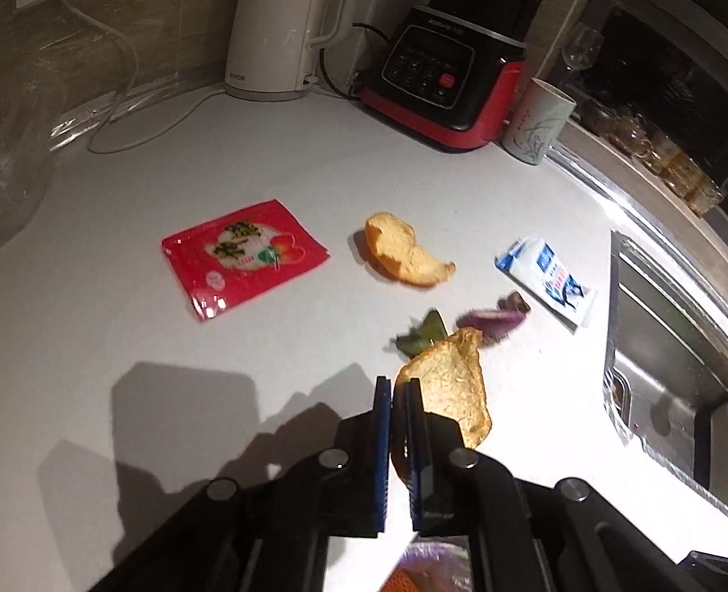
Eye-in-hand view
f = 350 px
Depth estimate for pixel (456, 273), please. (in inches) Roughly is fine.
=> Approximately 12 inches.
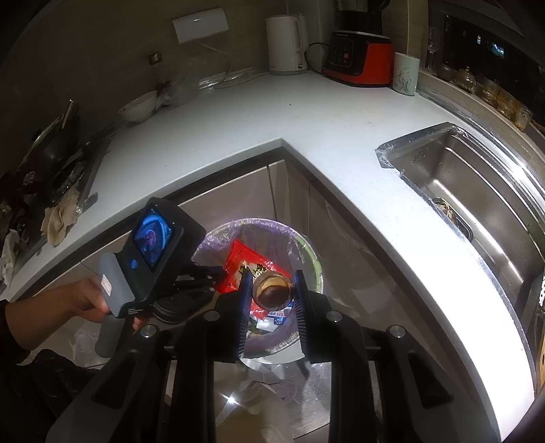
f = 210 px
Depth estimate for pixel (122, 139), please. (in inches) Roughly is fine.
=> Approximately 20 inches.
